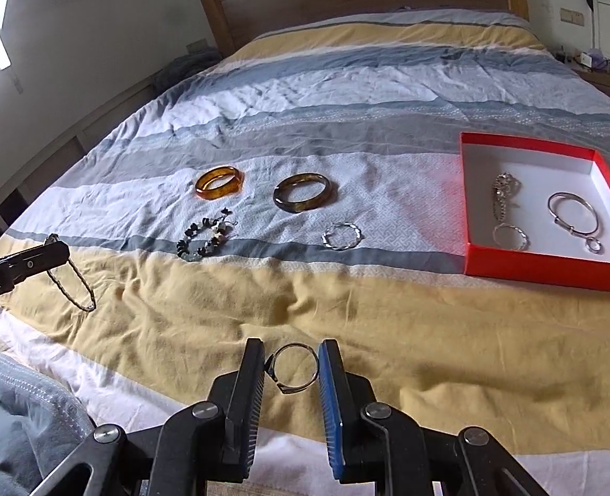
| point (223, 477) depth (from camera) | 6.1 centimetres |
| depth difference (point (145, 67) farther than point (187, 105)) | 67.7 centimetres |
| closer: the red box at (552, 272) or point (42, 214) | the red box at (552, 272) |
